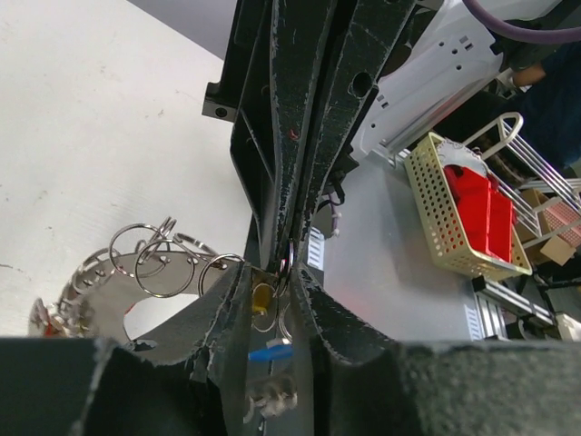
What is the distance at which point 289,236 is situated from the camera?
15.8 centimetres

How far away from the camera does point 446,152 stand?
83.8 cm

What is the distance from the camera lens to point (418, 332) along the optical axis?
638 millimetres

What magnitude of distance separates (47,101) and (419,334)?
24.33 inches

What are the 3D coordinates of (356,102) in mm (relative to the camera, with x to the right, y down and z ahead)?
(26, -46, 158)

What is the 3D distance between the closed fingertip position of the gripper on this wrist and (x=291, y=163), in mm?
42

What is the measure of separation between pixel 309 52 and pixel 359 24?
2.2 centimetres

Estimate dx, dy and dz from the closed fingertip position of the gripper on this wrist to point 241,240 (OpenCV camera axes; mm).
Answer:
(-57, 9, 369)

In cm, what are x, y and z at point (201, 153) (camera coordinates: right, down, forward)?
(-12.5, -9.0, 55.1)

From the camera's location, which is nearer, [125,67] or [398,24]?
[398,24]

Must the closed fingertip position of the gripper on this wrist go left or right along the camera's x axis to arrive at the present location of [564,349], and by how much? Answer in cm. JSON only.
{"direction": "right", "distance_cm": 3.1}

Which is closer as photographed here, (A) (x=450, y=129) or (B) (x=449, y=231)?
(B) (x=449, y=231)

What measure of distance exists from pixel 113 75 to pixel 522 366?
0.596 meters

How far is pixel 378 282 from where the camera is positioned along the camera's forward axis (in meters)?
0.638

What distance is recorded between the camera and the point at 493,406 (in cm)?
3.1

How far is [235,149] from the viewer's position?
0.646 ft

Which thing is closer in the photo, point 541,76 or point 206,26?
point 206,26

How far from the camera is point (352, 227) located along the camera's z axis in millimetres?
670

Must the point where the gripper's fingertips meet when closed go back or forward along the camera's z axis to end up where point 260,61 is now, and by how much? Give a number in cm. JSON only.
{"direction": "forward", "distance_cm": 2.5}

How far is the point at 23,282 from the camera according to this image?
1.138 ft

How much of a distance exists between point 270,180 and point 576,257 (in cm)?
292.3

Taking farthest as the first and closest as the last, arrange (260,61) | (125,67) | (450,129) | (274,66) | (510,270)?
(450,129)
(510,270)
(125,67)
(260,61)
(274,66)

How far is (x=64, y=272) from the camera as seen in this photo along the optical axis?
372mm

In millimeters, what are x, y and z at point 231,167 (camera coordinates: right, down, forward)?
(-87, -73, 571)

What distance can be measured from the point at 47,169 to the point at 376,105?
37.6 cm

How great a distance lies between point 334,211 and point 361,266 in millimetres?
100

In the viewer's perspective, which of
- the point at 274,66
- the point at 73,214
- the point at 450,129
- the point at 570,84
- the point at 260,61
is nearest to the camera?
the point at 274,66
